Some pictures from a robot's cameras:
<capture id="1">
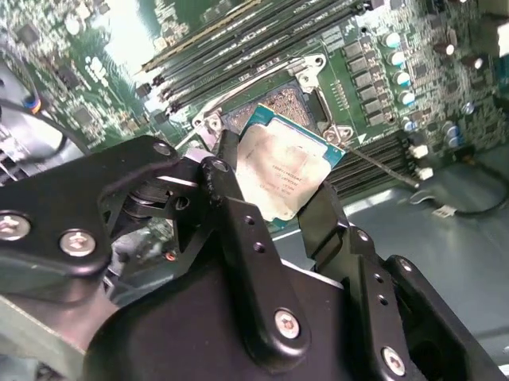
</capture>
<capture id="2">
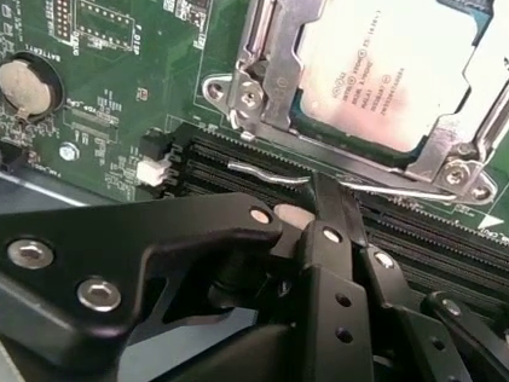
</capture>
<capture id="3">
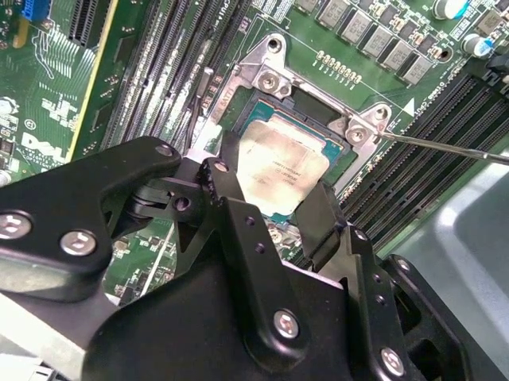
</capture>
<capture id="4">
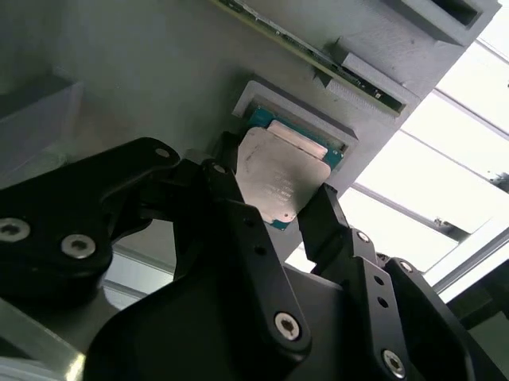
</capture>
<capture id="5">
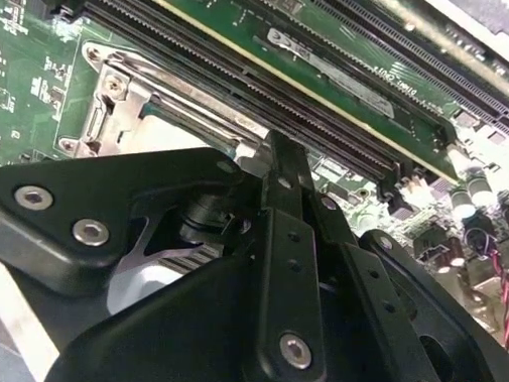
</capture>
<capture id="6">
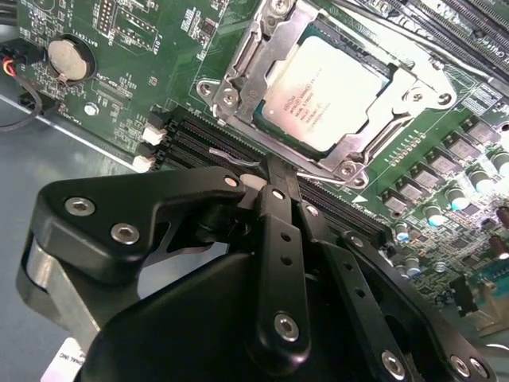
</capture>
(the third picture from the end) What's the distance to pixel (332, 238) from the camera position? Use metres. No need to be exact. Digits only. 0.13
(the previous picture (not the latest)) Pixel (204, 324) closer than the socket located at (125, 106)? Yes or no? Yes.
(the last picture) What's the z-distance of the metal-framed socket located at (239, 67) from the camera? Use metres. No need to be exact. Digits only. 0.14
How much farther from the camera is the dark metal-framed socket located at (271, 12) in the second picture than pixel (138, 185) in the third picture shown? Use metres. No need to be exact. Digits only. 0.04
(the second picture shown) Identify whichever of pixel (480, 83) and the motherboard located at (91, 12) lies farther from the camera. motherboard located at (91, 12)
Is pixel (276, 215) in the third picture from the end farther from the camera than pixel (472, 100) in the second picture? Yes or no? Yes.
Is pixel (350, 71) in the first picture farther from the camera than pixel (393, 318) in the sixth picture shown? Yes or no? Yes.
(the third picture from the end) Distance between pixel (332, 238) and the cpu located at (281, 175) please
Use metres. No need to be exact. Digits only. 0.04
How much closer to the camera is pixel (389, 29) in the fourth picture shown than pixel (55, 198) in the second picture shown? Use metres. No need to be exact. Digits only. 0.07
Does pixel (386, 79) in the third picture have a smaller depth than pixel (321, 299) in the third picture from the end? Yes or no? No.
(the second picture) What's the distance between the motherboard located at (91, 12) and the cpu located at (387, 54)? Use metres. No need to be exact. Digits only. 0.10
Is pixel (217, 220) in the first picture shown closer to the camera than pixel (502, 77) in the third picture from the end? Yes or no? Yes.
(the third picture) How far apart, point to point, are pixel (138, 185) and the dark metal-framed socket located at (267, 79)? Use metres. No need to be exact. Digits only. 0.07
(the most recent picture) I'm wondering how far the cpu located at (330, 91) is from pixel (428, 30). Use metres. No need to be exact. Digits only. 0.04
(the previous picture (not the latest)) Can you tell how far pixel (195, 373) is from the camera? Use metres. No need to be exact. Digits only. 0.06
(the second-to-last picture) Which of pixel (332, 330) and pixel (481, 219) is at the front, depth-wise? pixel (332, 330)
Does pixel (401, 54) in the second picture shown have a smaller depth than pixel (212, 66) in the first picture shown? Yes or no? Yes.
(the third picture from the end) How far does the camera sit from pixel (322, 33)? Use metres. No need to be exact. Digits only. 0.13
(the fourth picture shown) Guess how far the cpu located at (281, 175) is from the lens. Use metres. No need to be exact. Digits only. 0.15
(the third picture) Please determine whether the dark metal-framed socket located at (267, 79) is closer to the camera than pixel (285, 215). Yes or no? Yes.
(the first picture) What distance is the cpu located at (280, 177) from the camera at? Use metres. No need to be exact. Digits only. 0.15
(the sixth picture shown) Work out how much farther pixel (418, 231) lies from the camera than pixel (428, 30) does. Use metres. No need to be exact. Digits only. 0.06
